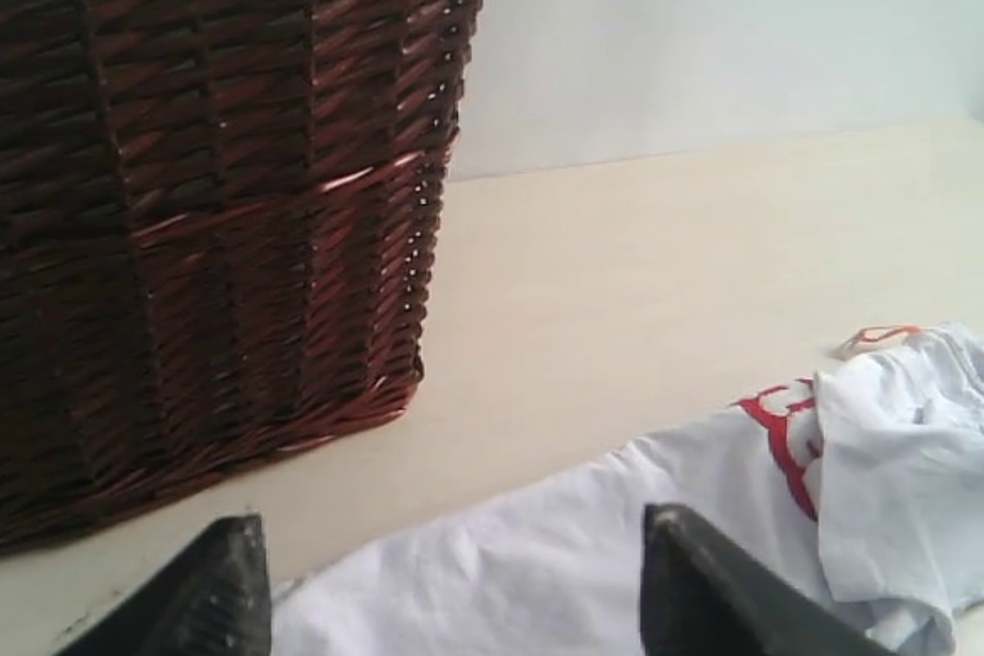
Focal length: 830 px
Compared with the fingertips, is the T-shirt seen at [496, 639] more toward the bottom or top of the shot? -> The T-shirt seen at [496, 639] is nearer the bottom of the shot than the fingertips.
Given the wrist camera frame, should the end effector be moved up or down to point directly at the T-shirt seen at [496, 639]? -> In the picture, down.
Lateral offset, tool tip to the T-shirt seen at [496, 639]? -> I'd say 2.8 cm to the right.
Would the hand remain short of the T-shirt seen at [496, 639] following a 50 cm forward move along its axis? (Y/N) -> N
